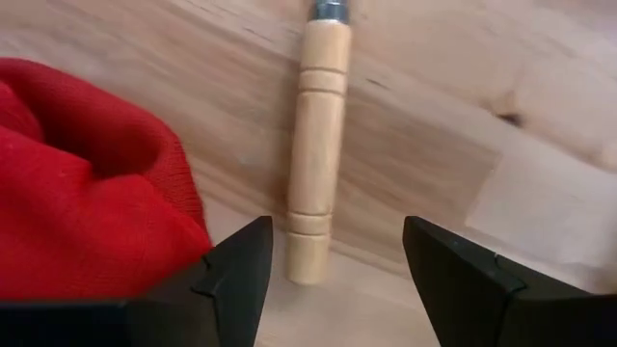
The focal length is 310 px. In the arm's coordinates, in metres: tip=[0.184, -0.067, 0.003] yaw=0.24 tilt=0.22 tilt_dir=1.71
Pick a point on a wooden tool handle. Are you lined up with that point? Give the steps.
Wooden tool handle: pixel (316, 153)
Going straight down, the gripper lands at: (338, 210)
Gap right in the picture: about -0.009 m
Gap up in the picture: about 0.025 m
Picture right, in the arm's axes = (cos(yaw), sin(yaw)) = (cos(0.24), sin(0.24)) = (0.971, 0.238)
Picture up, in the arm's axes = (-sin(yaw), cos(yaw)) = (-0.238, 0.971)
Move = gap right * picture right + gap up * picture up = -0.009 * (0.971, 0.238) + 0.025 * (-0.238, 0.971) = (-0.015, 0.022) m
New position = tip + move = (0.184, -0.067) + (-0.015, 0.022) = (0.169, -0.045) m
Length of the move = sqrt((-0.015)^2 + 0.022^2) = 0.027 m
Lined up (within 0.02 m)? 0.027 >= 0.02, so no
